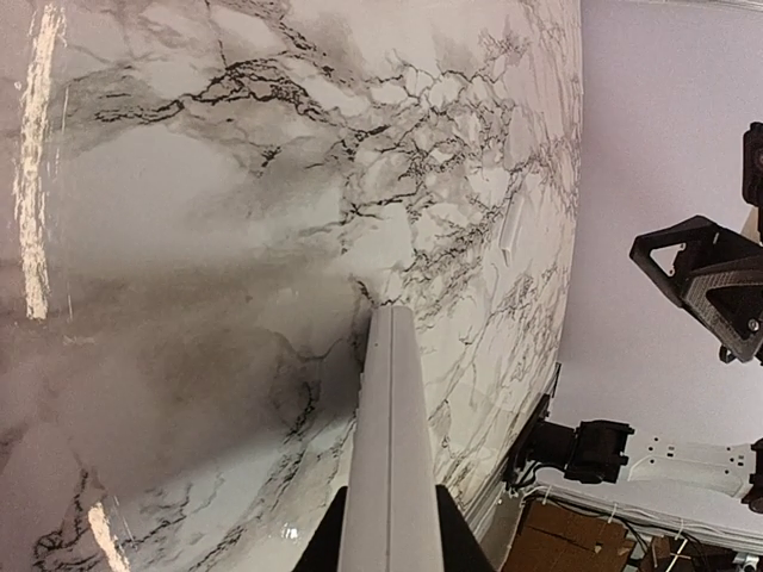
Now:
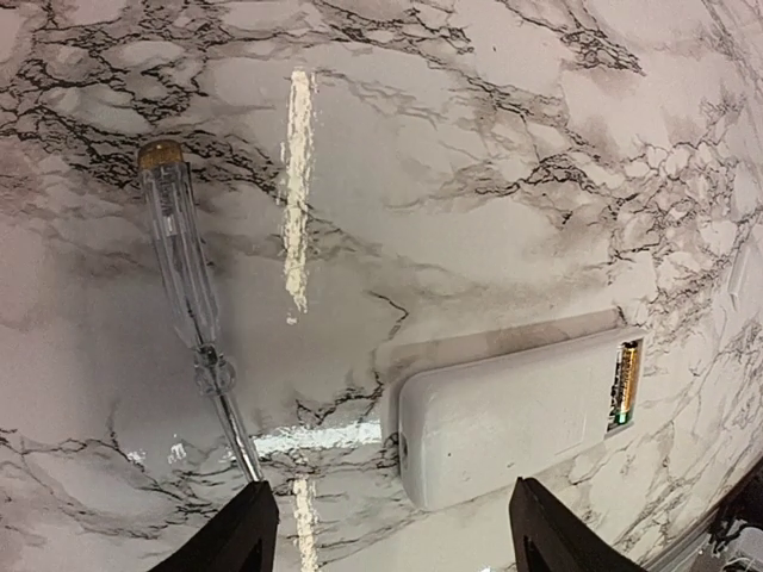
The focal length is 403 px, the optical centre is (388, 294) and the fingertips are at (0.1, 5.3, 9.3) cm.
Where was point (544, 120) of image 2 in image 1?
[244, 7]
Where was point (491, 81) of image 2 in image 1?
out of view
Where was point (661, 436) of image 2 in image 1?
[435, 420]
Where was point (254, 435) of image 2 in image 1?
out of view
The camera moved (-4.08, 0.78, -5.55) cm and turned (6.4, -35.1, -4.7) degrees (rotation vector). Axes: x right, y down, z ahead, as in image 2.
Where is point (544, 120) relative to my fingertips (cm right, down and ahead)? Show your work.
Match in image 1: (244, 7)
Lens distortion: too large to triangulate
Estimated depth: about 14.9 cm
Right of the camera: about 6.5 cm
Down from the camera: about -7.2 cm
Offset = (right, down, depth) - fingertips = (6.5, -7.2, 14.9) - (0.1, 5.3, 9.3) = (6.4, -12.5, 5.6) cm
Would the fingertips close on that exact spot? no
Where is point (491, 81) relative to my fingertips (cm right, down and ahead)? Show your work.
Match in image 1: out of view, so can't triangulate
Estimated depth: about 13.7 cm
Right of the camera: about 4.0 cm
Down from the camera: about -8.2 cm
Offset = (right, down, depth) - fingertips = (4.0, -8.2, 13.7) - (0.1, 5.3, 9.3) = (3.9, -13.5, 4.4) cm
Would the fingertips close on that exact spot? no
